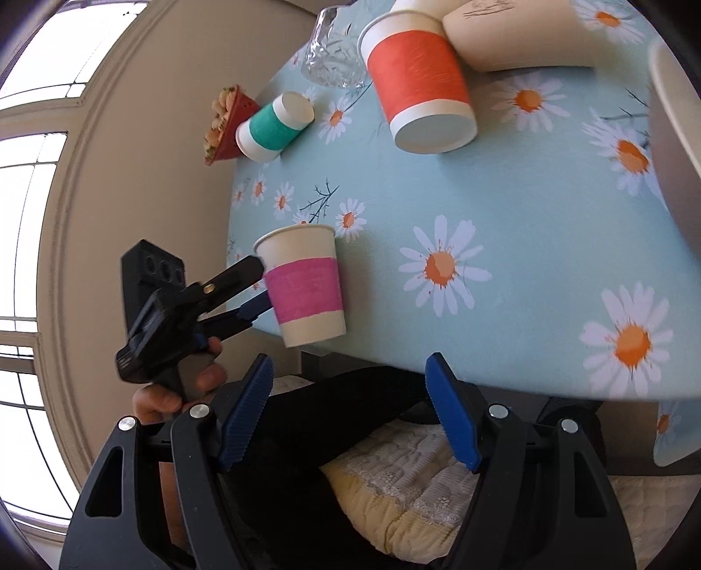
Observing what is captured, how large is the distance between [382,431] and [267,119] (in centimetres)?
55.3

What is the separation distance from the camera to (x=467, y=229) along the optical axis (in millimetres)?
153

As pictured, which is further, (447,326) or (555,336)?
(447,326)

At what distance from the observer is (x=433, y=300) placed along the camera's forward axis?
17.2 cm

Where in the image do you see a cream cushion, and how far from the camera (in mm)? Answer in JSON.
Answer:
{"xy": [416, 482], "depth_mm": 315}

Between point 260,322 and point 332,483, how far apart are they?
284 mm

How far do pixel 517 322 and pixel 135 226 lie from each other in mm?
841

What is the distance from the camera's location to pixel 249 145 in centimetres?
29.5

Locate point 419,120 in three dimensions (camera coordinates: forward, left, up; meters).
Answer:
(0.121, -0.038, 0.093)

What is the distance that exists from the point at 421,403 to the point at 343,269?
455mm

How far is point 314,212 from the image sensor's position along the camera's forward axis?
0.278 metres

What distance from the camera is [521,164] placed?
12.1cm

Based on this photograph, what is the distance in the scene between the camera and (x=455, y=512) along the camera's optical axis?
242 mm

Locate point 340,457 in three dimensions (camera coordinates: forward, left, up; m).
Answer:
(0.402, 0.013, -0.284)

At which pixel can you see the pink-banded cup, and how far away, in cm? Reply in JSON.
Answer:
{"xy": [304, 289], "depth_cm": 20.3}

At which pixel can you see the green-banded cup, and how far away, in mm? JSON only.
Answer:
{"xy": [274, 127], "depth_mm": 271}

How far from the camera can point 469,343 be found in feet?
0.497

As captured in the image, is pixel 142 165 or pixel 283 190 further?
pixel 142 165

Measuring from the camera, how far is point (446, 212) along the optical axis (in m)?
0.163

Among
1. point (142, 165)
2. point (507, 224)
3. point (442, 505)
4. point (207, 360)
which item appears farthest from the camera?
point (142, 165)
